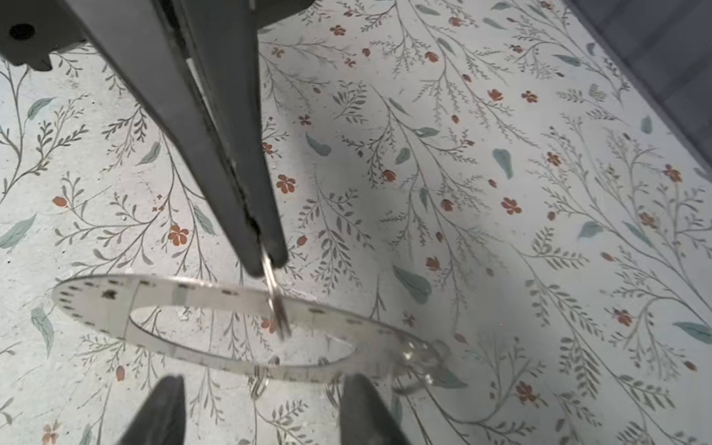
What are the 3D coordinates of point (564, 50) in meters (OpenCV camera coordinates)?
(0.240, -0.195, 0.558)

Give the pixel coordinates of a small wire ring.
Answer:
(276, 303)

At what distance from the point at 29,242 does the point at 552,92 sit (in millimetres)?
518

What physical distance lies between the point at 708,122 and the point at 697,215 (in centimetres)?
13.4

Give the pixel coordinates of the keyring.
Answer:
(102, 303)

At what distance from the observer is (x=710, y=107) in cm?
55.1

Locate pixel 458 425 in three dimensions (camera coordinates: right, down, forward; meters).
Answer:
(0.061, 0.120, 0.329)

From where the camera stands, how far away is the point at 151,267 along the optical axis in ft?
0.98

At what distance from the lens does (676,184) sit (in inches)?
19.76

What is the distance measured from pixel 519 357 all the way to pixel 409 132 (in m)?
0.19

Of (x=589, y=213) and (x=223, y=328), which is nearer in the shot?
(x=223, y=328)

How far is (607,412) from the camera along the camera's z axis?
1.211ft

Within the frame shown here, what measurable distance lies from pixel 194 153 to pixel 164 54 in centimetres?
2.0

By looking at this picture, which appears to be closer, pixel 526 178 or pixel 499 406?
pixel 499 406

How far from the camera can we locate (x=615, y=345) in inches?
15.60

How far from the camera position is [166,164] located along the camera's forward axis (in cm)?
33.4

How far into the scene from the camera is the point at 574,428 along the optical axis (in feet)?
1.17

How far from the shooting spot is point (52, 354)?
0.26 m

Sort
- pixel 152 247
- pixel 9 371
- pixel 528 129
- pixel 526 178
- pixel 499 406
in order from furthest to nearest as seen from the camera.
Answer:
pixel 528 129
pixel 526 178
pixel 499 406
pixel 152 247
pixel 9 371
